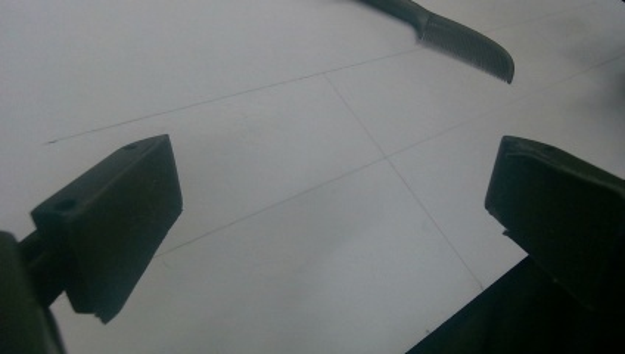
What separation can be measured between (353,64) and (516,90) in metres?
0.17

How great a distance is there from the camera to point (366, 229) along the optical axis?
205 mm

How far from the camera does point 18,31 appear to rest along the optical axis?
8.83 inches

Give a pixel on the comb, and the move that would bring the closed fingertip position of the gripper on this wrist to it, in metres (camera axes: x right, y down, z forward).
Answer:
[465, 46], offset (0.153, -0.131, 0.222)

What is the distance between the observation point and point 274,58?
0.27m

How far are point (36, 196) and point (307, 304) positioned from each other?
158 millimetres

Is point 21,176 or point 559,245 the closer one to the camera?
point 559,245

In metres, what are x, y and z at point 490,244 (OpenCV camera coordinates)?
(0.123, 0.046, 0.220)

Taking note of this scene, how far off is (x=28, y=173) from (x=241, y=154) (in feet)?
0.38

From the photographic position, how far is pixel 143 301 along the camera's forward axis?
15.8cm

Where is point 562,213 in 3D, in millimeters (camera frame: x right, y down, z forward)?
(54, 8, 69)

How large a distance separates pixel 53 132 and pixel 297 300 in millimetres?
177

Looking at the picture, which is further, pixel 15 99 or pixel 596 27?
pixel 596 27

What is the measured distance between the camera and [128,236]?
69 mm

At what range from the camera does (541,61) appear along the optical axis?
14.07 inches

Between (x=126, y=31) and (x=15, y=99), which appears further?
(x=126, y=31)

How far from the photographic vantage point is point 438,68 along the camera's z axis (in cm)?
30.9

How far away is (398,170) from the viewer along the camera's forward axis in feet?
0.77
